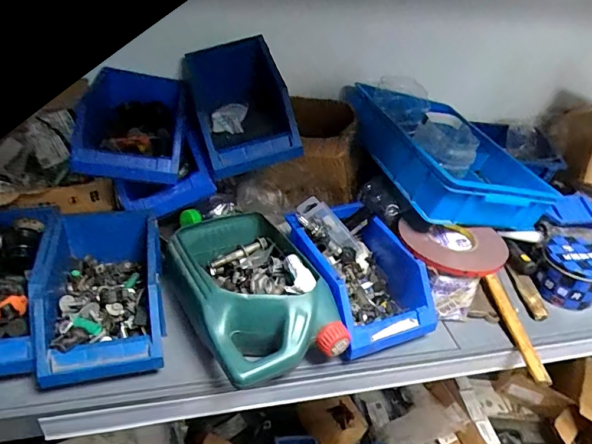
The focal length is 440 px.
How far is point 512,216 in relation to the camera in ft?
2.489

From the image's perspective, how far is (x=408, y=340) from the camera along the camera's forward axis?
664 millimetres

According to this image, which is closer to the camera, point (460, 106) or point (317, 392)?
point (317, 392)

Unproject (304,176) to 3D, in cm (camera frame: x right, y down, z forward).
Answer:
(1.6, -8.2, 78.3)

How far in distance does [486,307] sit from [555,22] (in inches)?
28.54

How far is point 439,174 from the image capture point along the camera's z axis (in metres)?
0.687

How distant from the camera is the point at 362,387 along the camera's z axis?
0.656m

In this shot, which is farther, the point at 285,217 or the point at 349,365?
the point at 285,217

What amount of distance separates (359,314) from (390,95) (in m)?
0.525

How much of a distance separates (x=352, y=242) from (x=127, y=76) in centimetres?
55.2

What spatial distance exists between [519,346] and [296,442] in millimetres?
863

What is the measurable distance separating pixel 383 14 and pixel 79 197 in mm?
573

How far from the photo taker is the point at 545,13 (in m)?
0.989

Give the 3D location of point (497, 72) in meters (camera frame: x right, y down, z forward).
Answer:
(0.500, -0.370, 1.084)

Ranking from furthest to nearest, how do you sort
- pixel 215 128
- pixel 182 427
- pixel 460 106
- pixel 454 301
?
pixel 182 427
pixel 460 106
pixel 215 128
pixel 454 301

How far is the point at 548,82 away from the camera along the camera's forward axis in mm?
1170

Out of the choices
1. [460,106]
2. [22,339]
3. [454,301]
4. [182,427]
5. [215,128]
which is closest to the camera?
[22,339]

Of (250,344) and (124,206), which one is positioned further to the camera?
(124,206)

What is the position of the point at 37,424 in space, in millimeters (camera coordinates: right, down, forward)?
(-329, 258, 555)

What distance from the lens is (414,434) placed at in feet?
4.387

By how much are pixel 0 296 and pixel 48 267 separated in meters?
0.076

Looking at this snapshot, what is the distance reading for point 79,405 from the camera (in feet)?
1.844

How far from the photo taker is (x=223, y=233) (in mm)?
728
